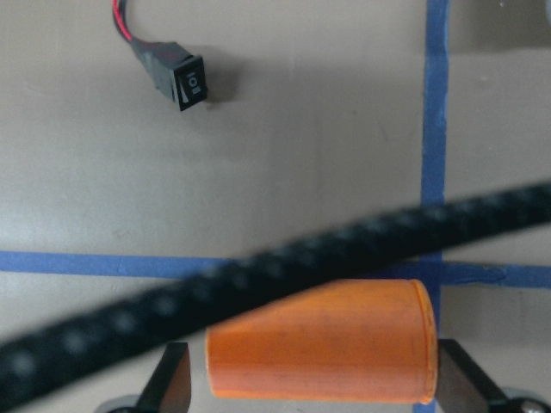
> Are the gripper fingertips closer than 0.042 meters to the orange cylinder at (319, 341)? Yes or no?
yes
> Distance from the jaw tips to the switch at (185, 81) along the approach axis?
approx. 1.4 centimeters
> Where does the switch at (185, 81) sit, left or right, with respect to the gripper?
left
